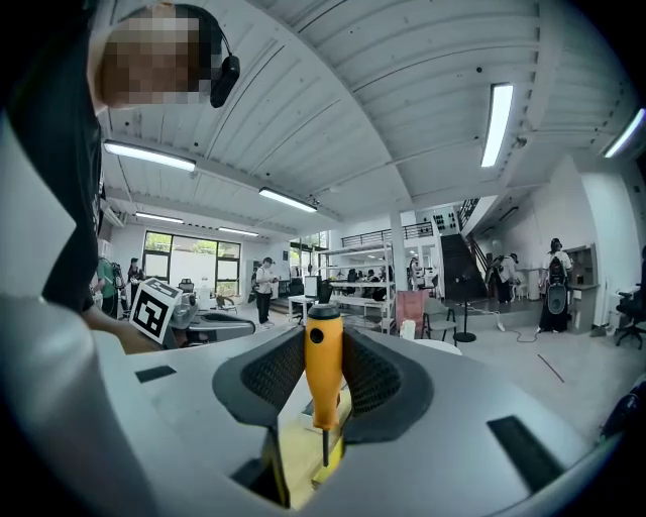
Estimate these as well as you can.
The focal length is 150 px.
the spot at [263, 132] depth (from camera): 1.50m
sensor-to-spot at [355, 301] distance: 3.41m
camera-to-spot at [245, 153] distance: 1.80m
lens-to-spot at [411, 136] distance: 1.50m
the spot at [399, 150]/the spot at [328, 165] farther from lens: the spot at [328, 165]
